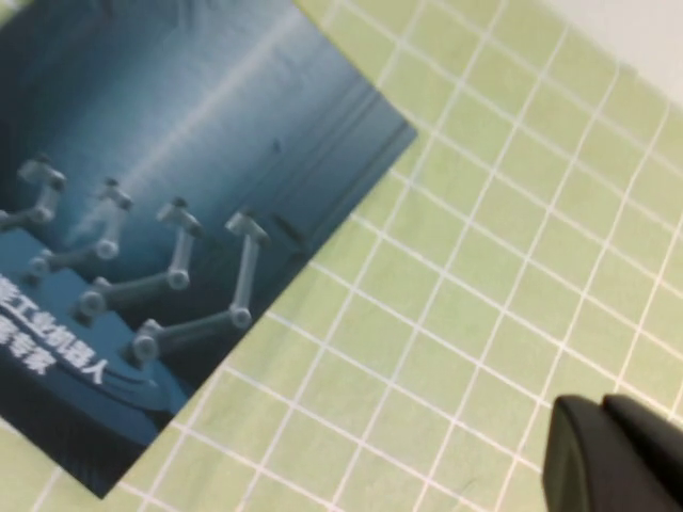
Q1. I'd like the distance from the camera to the point at (399,393).
A1. 39.9 centimetres

Q2. How far does the point at (332,31) lie from the point of view of this shot?
A2. 40.9 centimetres

Q3. I'd like to know the distance between the point at (99,161) and the point at (395,142).
A3. 17.8 centimetres

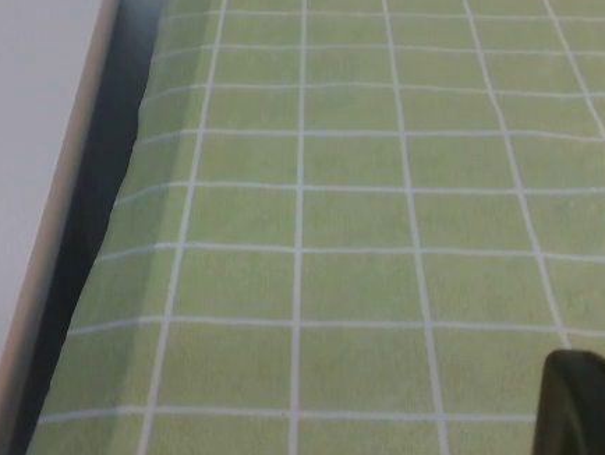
Q4. I'd like the distance from the camera to the point at (386,175).
A4. 39.0 centimetres

Q5. How far does the point at (64,0) lie from the point of view of this shot?
A5. 52.9 centimetres

Q6. I'd like to know the distance between the point at (469,226) and the point at (216,124).
A6. 13.9 centimetres

